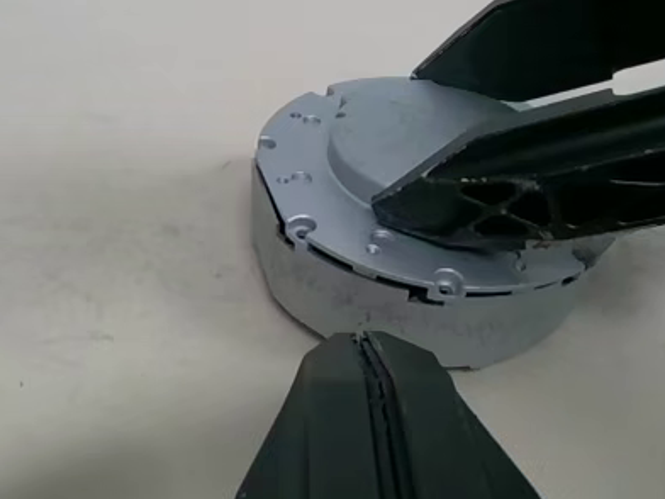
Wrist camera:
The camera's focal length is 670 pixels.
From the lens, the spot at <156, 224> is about 19 centimeters away.
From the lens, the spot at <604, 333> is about 18 centimeters away.
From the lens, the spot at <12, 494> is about 13 centimeters away.
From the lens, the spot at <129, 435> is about 14 centimeters away.
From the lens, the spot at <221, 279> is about 18 centimeters away.
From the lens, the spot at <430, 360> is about 8 centimeters away.
